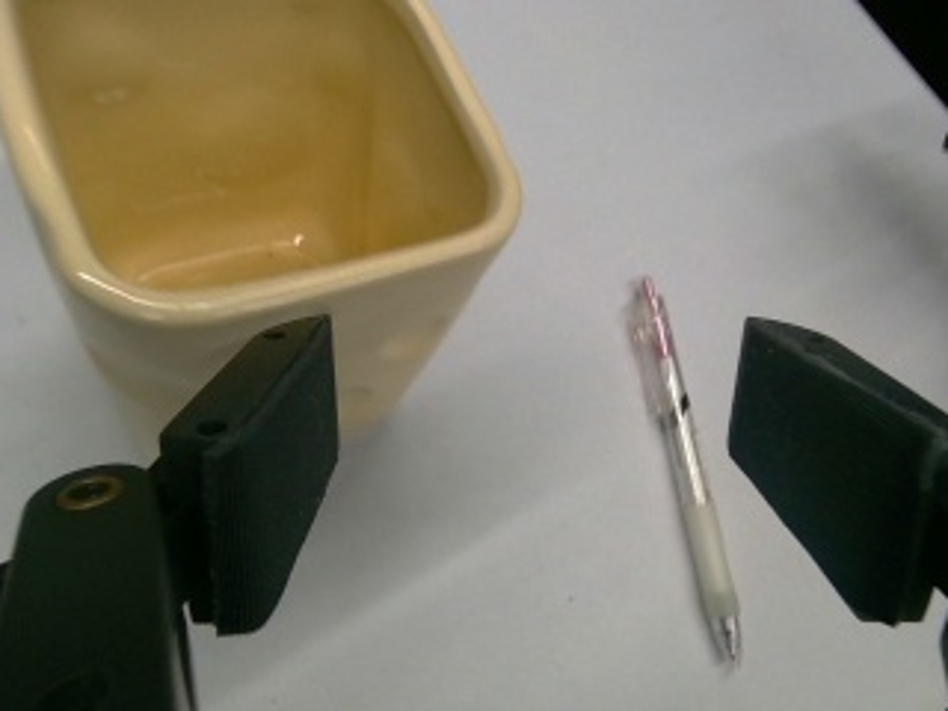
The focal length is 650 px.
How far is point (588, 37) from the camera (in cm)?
33.6
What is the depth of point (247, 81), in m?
0.164
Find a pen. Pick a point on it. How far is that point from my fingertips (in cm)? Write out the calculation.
Where the fingertips would meet: at (552, 367), depth ≈ 11.2 cm
Pen: at (685, 469), depth ≈ 24.9 cm
Ahead = object depth − fingertip depth = 24.9 − 11.2 = 13.7 cm
Right of the fingertips ≈ 6.4 cm
Down from the fingertips ≈ 4.2 cm
Total distance = √(ahead² + right² + down²) = √(13.7² + 6.4² + 4.2²) = 15.7 cm
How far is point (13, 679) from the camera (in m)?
0.048
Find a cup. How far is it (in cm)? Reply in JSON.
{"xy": [235, 191], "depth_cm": 19.7}
